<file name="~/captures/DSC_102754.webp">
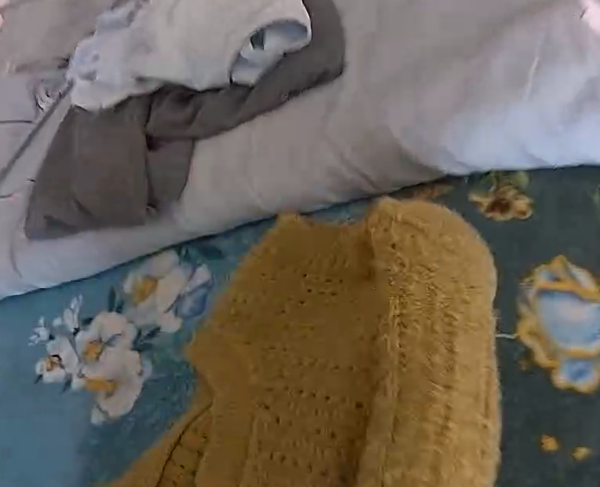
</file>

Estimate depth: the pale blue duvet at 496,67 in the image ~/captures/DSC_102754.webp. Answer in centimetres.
about 30 cm
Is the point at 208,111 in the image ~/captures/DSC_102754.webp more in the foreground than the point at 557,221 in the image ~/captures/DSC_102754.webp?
no
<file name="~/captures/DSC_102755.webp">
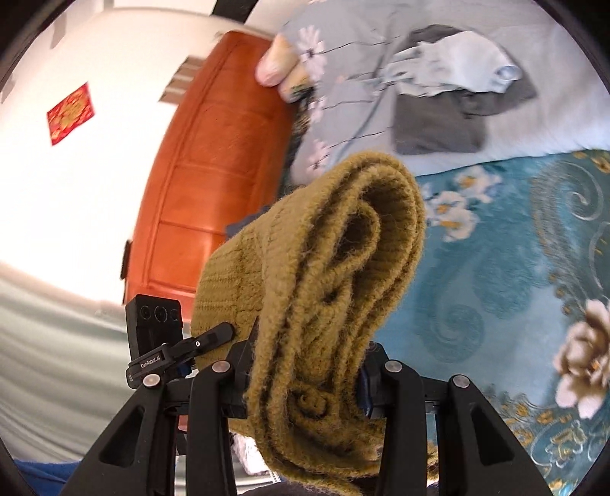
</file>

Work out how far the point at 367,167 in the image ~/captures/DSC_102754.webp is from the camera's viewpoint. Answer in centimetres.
about 33 cm
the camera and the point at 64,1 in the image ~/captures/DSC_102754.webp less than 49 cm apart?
no
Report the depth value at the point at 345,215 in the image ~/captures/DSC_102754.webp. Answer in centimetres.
about 35 cm
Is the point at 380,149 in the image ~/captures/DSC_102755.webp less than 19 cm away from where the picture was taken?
no
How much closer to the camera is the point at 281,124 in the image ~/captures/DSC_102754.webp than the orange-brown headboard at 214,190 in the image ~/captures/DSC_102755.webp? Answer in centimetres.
60 cm
